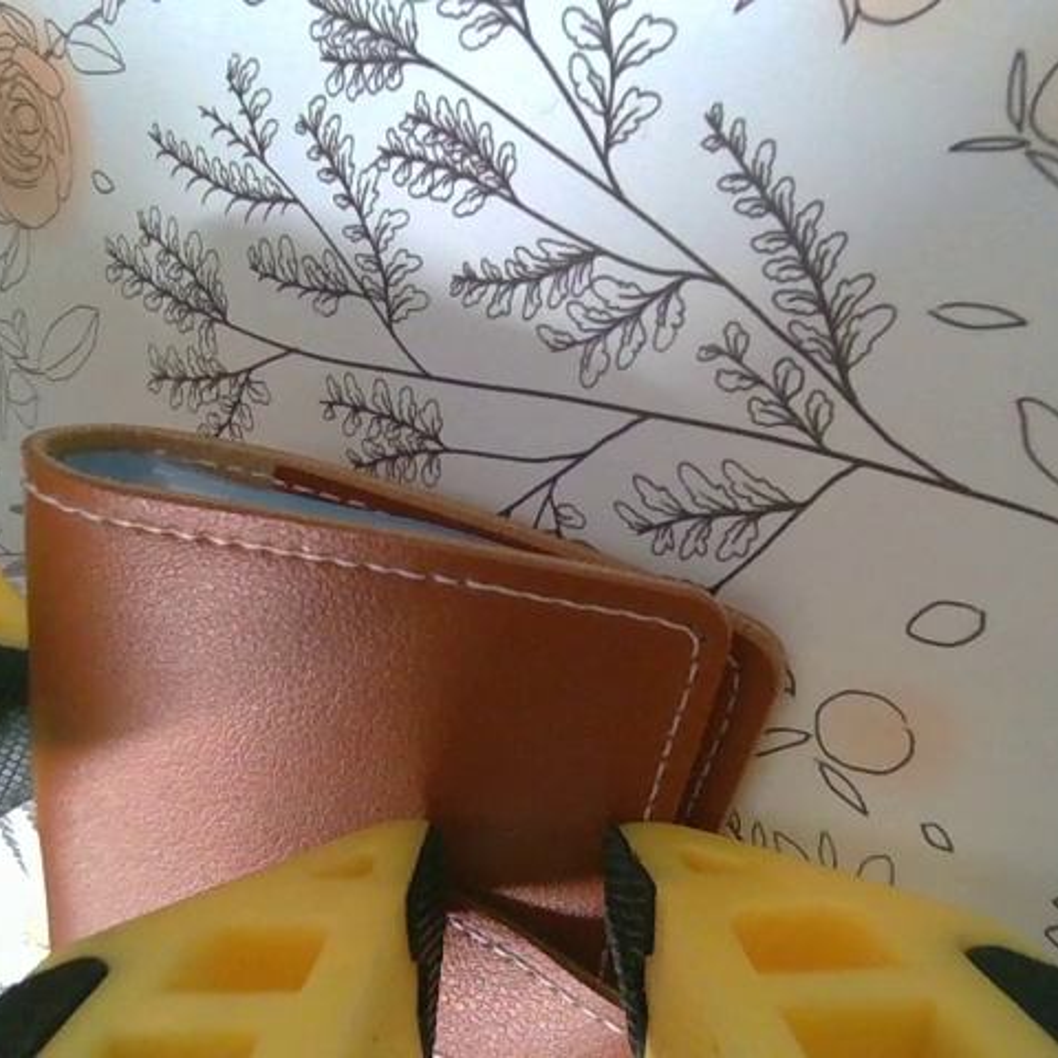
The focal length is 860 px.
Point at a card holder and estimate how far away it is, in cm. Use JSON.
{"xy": [289, 651], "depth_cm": 8.6}
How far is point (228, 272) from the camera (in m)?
0.11
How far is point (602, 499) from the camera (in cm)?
9.0
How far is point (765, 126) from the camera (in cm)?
7.2
